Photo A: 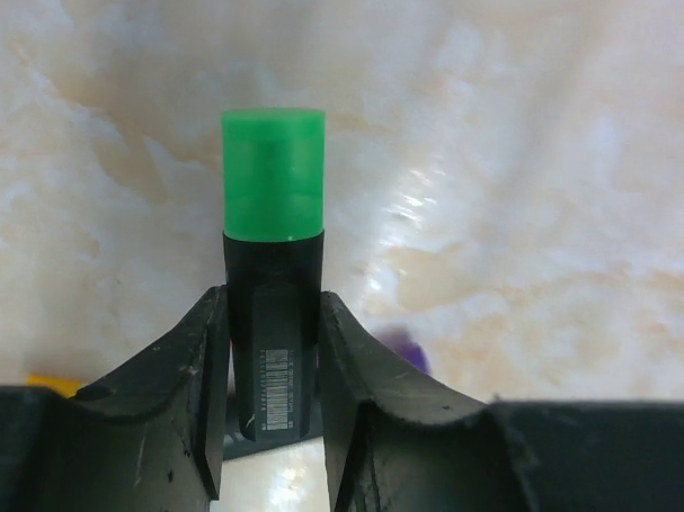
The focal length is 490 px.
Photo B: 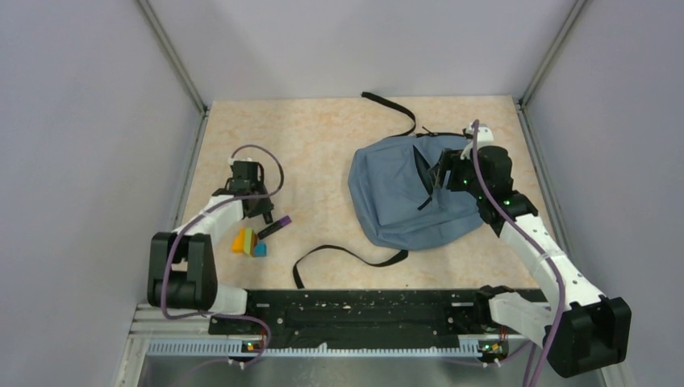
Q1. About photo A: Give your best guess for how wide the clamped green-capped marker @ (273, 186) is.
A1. My estimate is 25 mm.

